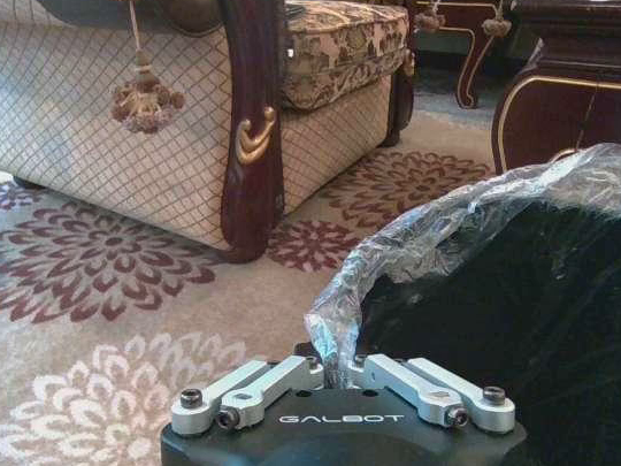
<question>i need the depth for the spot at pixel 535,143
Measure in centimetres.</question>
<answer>68.7 centimetres</answer>
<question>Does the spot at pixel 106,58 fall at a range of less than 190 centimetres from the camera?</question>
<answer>yes</answer>
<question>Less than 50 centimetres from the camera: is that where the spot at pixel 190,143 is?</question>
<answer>no</answer>
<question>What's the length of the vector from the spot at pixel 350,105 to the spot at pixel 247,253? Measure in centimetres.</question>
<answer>50.3 centimetres</answer>
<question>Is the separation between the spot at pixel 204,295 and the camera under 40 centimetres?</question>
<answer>no</answer>
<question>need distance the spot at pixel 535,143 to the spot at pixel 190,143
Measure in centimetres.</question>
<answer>58.2 centimetres</answer>
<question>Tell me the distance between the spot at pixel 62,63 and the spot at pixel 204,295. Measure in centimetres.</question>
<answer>57.8 centimetres</answer>
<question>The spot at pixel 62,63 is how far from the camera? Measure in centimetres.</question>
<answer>95.1 centimetres</answer>
